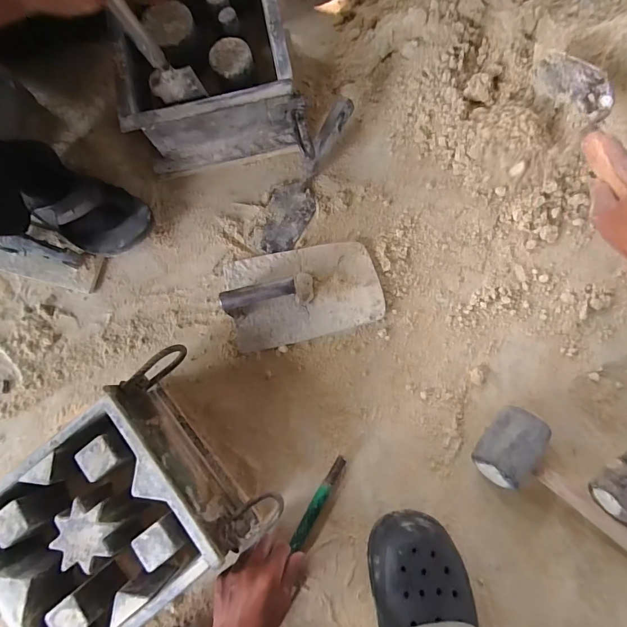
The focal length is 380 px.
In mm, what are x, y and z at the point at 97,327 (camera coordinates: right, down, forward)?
(-341, 23, 603)

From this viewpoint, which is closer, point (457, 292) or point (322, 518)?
point (322, 518)

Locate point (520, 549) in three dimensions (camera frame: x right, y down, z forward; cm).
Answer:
(28.4, 32.4, 52.4)

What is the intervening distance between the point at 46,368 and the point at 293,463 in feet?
1.347

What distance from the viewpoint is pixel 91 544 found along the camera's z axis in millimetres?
423

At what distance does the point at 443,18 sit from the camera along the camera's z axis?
1.935ft

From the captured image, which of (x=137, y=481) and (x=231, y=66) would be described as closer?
(x=137, y=481)

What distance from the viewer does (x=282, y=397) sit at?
56.5 centimetres

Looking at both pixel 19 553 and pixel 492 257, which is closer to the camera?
pixel 19 553

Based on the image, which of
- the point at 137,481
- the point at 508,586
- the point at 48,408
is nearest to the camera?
the point at 137,481

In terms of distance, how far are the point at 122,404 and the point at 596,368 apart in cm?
66.1

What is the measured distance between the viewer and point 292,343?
0.573 meters

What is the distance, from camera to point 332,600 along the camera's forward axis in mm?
509

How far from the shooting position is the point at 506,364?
574mm

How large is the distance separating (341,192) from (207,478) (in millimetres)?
467

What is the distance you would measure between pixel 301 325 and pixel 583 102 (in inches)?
18.75

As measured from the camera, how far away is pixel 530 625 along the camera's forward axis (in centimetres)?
50.5

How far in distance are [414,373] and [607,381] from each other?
28.1 centimetres

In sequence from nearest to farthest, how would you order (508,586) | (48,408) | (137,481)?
1. (137,481)
2. (508,586)
3. (48,408)

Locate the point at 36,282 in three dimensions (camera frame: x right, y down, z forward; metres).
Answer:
(-0.455, -0.050, 0.626)

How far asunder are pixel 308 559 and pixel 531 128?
2.247 feet

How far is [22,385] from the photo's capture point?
23.24 inches

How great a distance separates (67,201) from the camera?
559 mm
